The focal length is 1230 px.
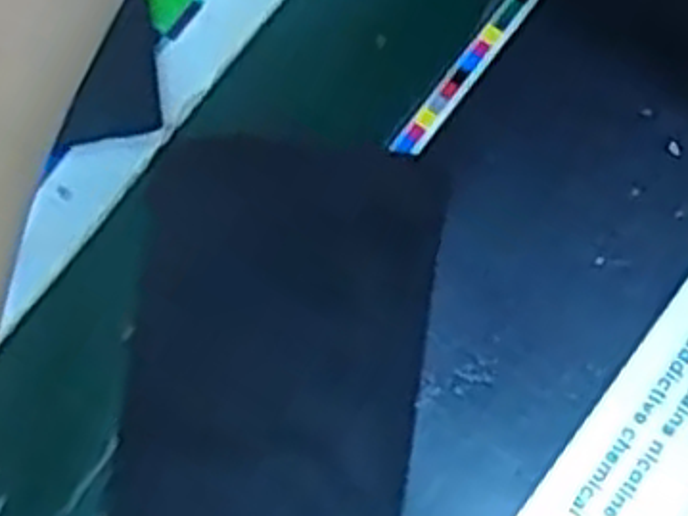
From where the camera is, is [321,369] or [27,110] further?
[321,369]

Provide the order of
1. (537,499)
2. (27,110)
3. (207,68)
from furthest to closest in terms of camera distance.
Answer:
1. (207,68)
2. (537,499)
3. (27,110)

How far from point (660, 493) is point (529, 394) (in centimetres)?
4.7

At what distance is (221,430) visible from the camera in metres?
0.360

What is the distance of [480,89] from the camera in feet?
1.255

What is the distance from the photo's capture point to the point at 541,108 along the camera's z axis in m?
0.379

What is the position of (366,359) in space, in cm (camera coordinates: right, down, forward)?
(0.7, 3.0, 36.3)

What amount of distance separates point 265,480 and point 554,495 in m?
0.084

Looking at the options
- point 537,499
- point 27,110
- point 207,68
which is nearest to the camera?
point 27,110

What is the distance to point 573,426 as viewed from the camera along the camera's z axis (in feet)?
1.167

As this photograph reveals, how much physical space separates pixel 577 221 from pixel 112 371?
0.478 feet

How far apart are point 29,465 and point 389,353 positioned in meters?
0.111

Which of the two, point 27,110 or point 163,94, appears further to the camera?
point 163,94

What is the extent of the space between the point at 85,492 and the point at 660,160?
19.7 cm

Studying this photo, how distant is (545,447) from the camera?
13.97 inches

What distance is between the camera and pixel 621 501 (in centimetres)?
35.1

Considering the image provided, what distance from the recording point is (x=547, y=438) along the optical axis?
355mm

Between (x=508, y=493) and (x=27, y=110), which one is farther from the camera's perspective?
(x=508, y=493)

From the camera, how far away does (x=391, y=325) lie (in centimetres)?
36.5

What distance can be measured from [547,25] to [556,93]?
0.022m

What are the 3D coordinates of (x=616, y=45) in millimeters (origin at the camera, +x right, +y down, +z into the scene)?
(84, -65, 380)

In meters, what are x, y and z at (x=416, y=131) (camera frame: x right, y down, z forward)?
(0.022, -0.039, 0.380)

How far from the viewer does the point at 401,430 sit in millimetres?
356
